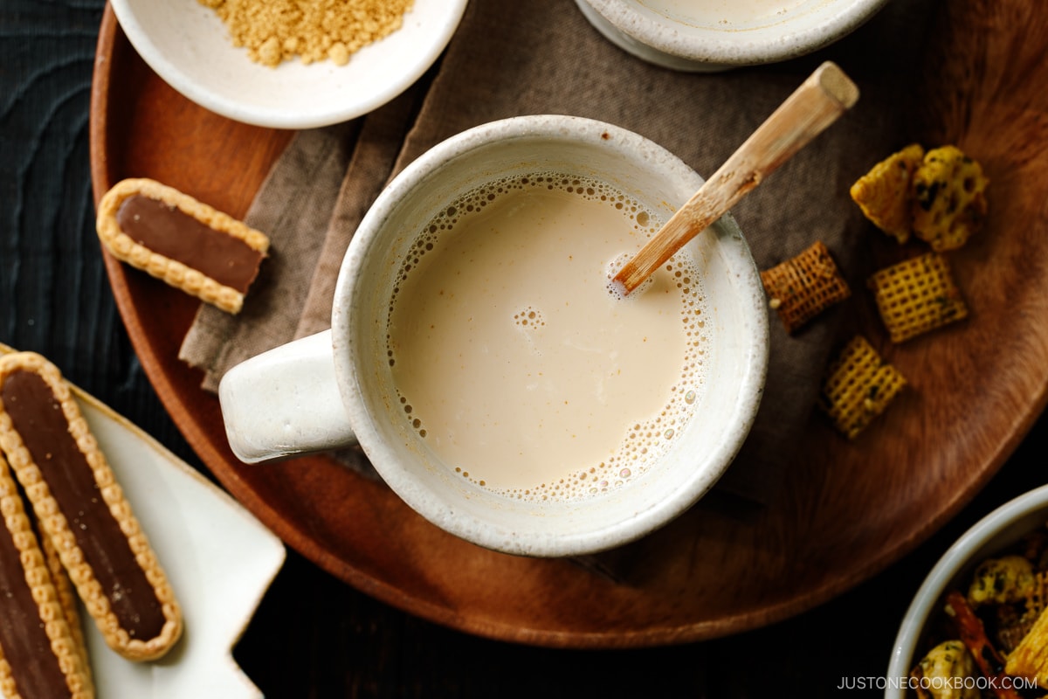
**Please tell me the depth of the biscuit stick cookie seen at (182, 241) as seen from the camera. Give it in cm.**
33.4cm

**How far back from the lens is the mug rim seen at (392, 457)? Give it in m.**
0.275m

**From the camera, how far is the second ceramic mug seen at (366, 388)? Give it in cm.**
27.9cm

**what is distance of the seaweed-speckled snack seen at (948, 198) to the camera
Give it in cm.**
32.8cm

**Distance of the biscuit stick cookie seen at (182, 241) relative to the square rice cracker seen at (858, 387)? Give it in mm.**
171mm

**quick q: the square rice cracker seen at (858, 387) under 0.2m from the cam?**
nope

